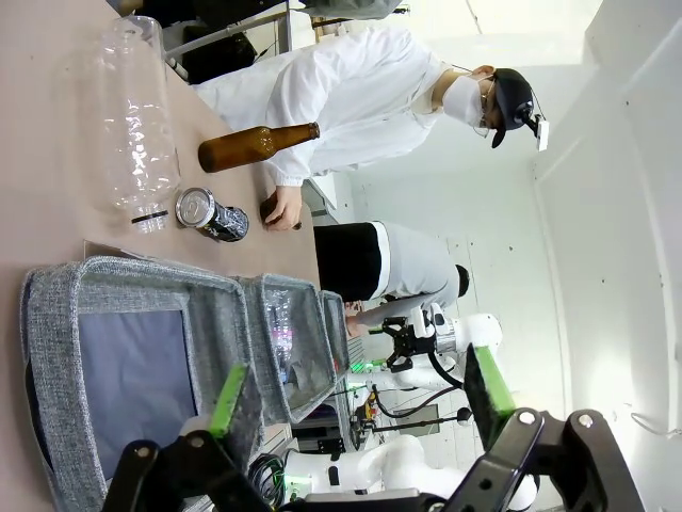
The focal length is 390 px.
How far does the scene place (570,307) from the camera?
3101 millimetres

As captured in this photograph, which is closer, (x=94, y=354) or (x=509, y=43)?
(x=94, y=354)

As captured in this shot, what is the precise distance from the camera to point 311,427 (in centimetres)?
232.5

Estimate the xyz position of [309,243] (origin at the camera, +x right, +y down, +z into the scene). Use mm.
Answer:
(-97, -56, 1186)

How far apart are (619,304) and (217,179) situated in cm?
271.8

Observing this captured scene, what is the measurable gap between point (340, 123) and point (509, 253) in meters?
3.11

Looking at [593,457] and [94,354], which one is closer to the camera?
[593,457]

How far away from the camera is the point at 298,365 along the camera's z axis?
2.557ft

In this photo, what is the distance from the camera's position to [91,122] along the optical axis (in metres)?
0.33

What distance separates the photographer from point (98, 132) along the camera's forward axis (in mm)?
339

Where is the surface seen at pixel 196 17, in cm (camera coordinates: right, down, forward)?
(-54.7, -92.4, 119.0)

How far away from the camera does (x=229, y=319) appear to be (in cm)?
47.3

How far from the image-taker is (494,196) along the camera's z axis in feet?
11.88

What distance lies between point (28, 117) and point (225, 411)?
0.32 metres

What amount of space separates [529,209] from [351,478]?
3375 millimetres

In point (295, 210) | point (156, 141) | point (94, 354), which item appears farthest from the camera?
point (295, 210)

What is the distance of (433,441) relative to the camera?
10.148 feet

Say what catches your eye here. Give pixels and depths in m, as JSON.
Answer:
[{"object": "black can", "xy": [211, 213], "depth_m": 0.481}]
